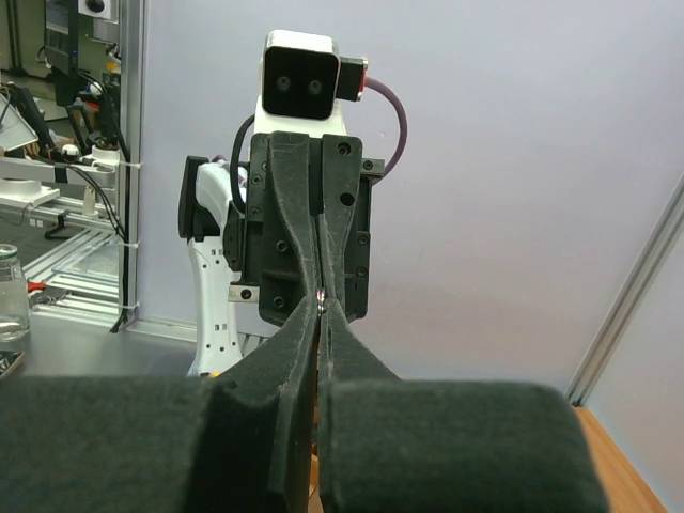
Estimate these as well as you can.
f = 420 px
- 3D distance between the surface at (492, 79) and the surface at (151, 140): 613 mm
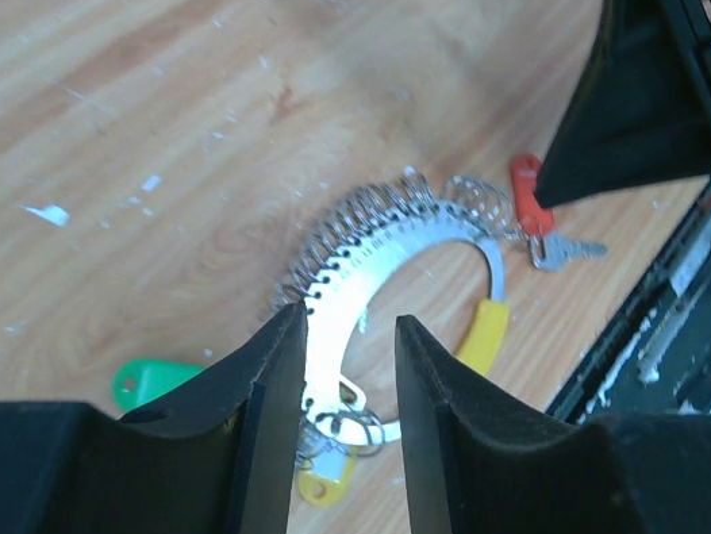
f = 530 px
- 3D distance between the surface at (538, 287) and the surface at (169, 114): 206 mm
